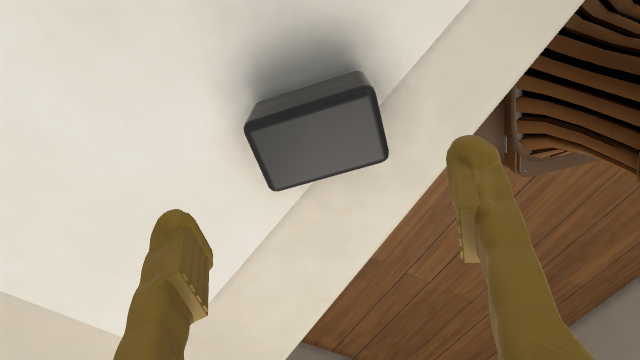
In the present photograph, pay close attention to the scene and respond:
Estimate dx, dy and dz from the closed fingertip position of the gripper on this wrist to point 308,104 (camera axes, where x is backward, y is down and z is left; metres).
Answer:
(-0.050, -0.052, 0.007)

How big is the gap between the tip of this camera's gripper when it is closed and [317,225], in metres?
0.158

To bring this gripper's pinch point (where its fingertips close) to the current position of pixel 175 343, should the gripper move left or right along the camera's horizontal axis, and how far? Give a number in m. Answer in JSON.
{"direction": "left", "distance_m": 0.041}

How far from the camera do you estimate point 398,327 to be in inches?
59.28

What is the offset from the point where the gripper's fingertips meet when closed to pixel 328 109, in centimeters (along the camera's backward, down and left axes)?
(-4.8, -4.9, -0.5)

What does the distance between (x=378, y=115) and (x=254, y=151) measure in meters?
0.076

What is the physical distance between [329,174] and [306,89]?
0.189 ft

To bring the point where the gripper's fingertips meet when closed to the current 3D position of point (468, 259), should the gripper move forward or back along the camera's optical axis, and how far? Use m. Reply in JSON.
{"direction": "back", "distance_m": 0.035}

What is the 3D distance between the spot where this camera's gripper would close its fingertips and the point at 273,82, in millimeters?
122

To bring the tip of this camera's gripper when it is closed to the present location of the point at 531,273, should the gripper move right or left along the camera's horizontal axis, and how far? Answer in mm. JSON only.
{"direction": "right", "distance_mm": 44}

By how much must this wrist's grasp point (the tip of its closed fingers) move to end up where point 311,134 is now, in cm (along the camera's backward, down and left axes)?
(-5.5, -3.6, 0.5)

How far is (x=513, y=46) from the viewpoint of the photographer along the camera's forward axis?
22.1 cm

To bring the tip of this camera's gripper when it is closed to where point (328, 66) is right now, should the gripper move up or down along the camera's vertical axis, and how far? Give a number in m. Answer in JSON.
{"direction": "up", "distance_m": 0.085}

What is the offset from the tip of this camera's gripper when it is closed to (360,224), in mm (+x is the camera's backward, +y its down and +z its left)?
(-155, 30, -36)

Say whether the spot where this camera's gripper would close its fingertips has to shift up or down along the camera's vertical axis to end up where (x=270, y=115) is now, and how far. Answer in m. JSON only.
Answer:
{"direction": "up", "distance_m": 0.046}

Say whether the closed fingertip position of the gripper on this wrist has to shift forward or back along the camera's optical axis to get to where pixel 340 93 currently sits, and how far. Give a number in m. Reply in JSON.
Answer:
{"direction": "forward", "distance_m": 0.048}

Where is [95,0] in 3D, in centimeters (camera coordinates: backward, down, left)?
(-19.9, -10.8, 13.5)

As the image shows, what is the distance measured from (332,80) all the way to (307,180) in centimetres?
6.7

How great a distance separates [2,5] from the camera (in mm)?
199

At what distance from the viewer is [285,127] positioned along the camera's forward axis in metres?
0.188
